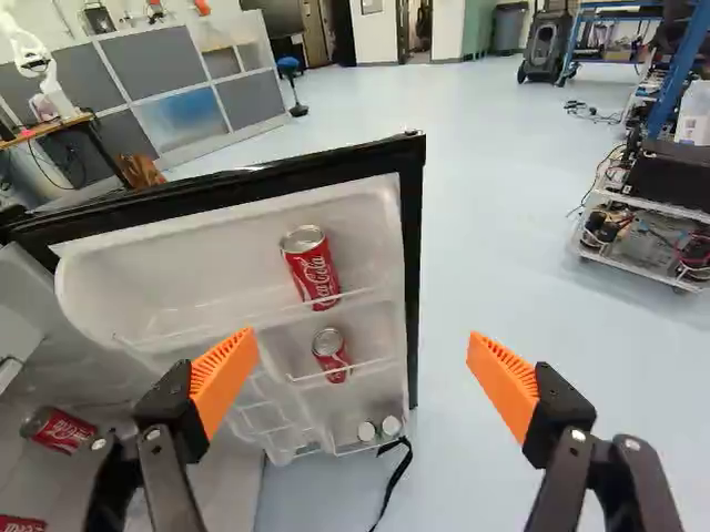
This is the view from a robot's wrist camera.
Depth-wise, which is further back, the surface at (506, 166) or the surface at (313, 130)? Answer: The surface at (313, 130)
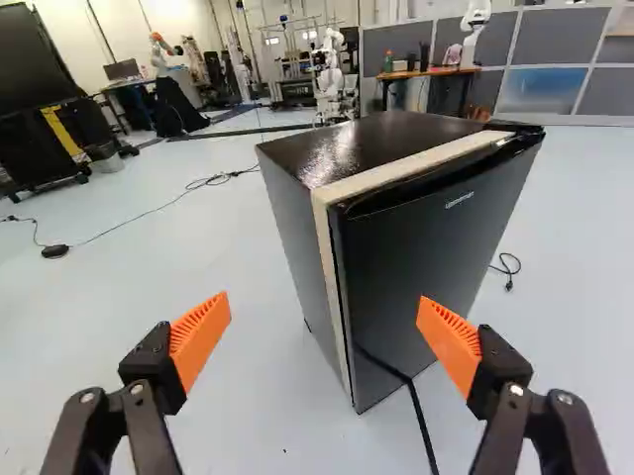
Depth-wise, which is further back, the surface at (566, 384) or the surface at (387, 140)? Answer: The surface at (566, 384)
